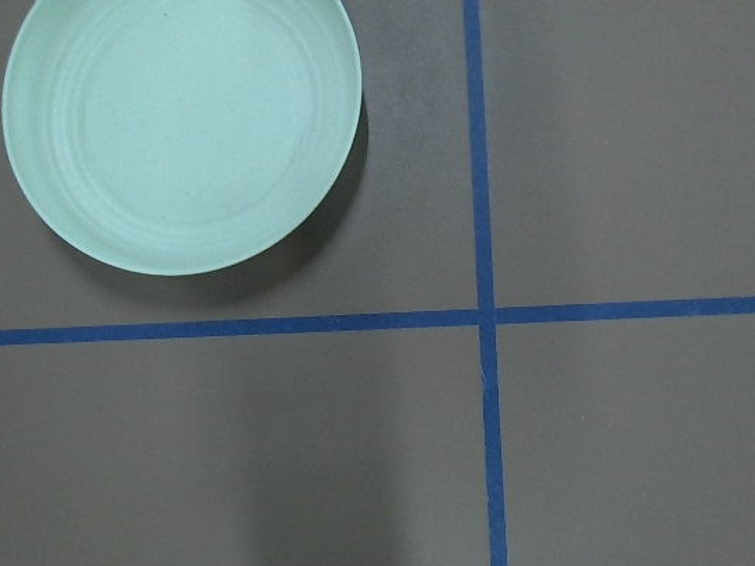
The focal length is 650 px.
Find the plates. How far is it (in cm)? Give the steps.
Position in the image: (184, 128)
Opposite edges: (4, 137), (355, 137)
Apparent size = 355 - 4 = 351 px
Real size ≈ 22.4 cm
Depth = focal length * real size / apparent size = 650 * 22.4 / 351 = 41.5 cm
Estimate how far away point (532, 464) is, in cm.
39.0
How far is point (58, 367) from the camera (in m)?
0.422
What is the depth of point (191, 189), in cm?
41.7
